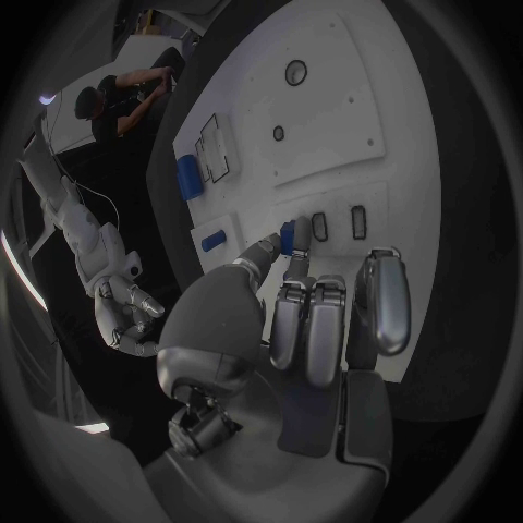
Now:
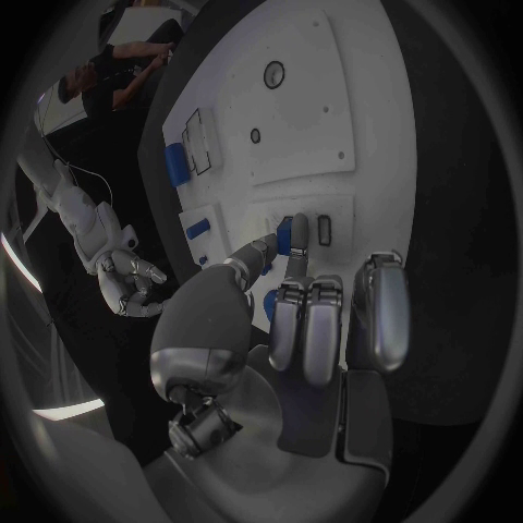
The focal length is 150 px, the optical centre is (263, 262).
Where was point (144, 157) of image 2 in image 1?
[153, 177]
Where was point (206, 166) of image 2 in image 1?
[223, 171]
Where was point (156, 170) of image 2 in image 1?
[165, 189]
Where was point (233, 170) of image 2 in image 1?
[253, 174]
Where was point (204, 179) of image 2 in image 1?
[219, 188]
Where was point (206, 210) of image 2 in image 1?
[222, 221]
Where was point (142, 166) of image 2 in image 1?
[150, 187]
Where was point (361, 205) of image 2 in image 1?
[392, 192]
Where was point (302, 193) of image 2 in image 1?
[331, 187]
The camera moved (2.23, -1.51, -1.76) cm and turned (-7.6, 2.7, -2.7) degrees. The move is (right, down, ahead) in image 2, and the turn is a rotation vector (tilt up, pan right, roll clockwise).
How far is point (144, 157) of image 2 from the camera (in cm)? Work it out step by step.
In image 1: (153, 177)
Lens distortion: too large to triangulate
Estimated depth ≈ 38.2 cm
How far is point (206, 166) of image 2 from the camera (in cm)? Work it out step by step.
In image 1: (223, 171)
Lens distortion: too large to triangulate
Estimated depth ≈ 17.4 cm
